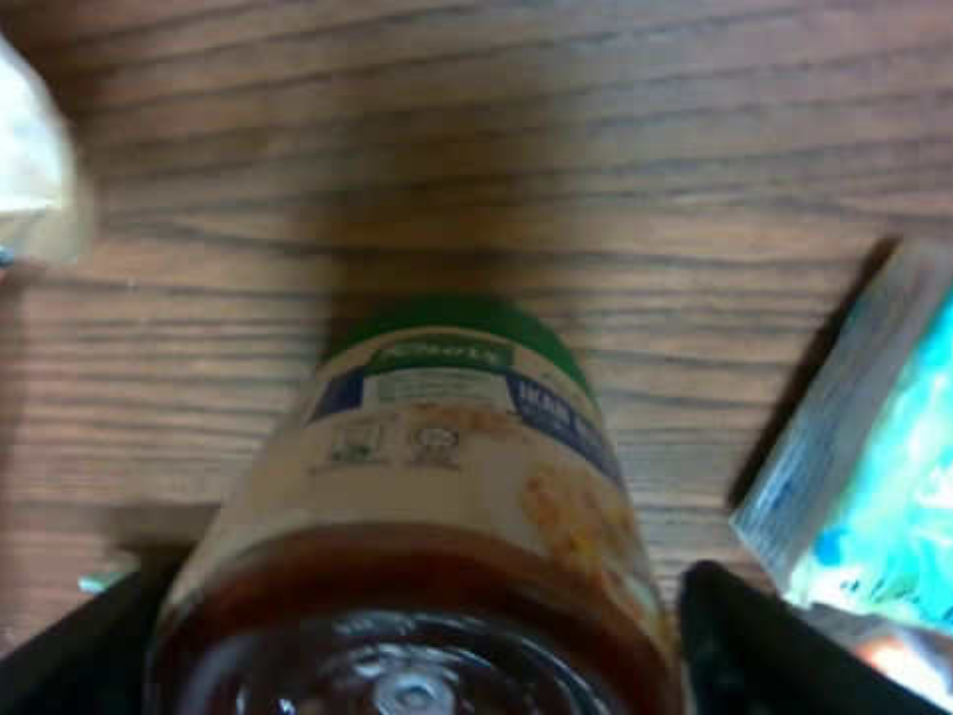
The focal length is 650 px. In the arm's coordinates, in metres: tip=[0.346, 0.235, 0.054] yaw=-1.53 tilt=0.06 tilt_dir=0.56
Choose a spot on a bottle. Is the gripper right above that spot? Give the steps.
Bottle: pixel (415, 576)
Spot straight below the gripper: (461, 408)
Gap right in the picture: about -0.002 m
Gap up in the picture: about 0.023 m, after correcting for the viewing angle (in raw pixels, the point is below the landing spot)
Picture right, in the arm's axes = (cos(yaw), sin(yaw)) = (cos(-1.53), sin(-1.53)) = (0.041, -0.999)
Picture up, in the arm's axes = (-sin(yaw), cos(yaw)) = (0.999, 0.041)
Move = gap right * picture right + gap up * picture up = -0.002 * (0.041, -0.999) + 0.023 * (0.999, 0.041) = (0.023, 0.003) m
Goal = tip + move = (0.346, 0.235) + (0.023, 0.003) = (0.369, 0.238) m
Distance to move = sqrt(0.023^2 + 0.003^2) = 0.023 m
Lined up (within 0.02 m)? 0.023 >= 0.02, so no
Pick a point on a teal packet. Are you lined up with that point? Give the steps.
Teal packet: pixel (920, 499)
Spot straight below the gripper: (461, 408)
Gap right in the picture: about 0.088 m
Gap up in the picture: about -0.003 m
Picture right, in the arm's axes = (cos(yaw), sin(yaw)) = (cos(-1.53), sin(-1.53)) = (0.041, -0.999)
Picture up, in the arm's axes = (-sin(yaw), cos(yaw)) = (0.999, 0.041)
Move = gap right * picture right + gap up * picture up = 0.088 * (0.041, -0.999) + (-0.003) * (0.999, 0.041) = (0.001, -0.088) m
Goal = tip + move = (0.346, 0.235) + (0.001, -0.088) = (0.347, 0.147) m
Distance to move = sqrt(0.001^2 + (-0.088)^2) = 0.088 m
Lined up (within 0.02 m)? 0.088 >= 0.02, so no
